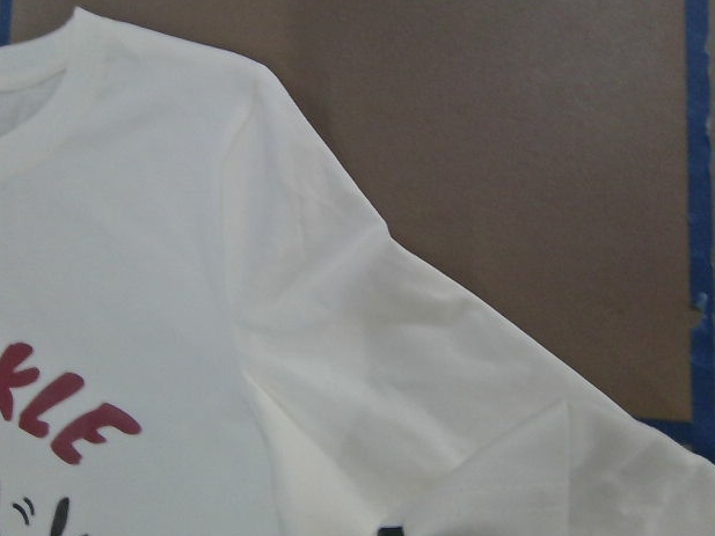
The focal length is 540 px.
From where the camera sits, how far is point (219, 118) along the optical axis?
302mm

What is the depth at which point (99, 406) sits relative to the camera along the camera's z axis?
0.299 metres

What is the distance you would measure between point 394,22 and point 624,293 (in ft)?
0.591

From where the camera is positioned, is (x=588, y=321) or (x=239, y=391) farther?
(x=239, y=391)

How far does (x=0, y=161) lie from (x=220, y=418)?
0.218m

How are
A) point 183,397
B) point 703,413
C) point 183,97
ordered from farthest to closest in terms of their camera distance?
point 183,97 > point 183,397 > point 703,413

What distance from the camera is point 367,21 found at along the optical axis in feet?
0.947

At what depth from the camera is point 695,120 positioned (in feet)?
0.806

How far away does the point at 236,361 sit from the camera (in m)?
0.278

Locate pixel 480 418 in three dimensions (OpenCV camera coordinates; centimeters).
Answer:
(5.8, 7.1, 25.0)

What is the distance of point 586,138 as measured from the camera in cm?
25.7

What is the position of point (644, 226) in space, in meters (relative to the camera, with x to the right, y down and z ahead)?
(0.133, -0.019, 0.247)

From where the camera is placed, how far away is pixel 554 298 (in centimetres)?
25.3

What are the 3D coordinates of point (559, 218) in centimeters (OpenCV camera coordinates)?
(9.7, -2.4, 25.6)

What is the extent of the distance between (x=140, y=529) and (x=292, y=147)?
0.220 m

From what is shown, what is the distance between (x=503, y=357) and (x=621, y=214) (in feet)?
0.284

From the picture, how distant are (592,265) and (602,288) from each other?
0.012 m

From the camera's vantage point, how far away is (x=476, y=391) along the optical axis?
0.251 m

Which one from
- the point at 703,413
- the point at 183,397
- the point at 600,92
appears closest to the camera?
the point at 703,413

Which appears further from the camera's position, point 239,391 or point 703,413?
point 239,391

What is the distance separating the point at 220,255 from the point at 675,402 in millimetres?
232

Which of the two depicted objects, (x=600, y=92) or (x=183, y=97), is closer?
(x=600, y=92)

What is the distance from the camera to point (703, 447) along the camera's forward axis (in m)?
0.233
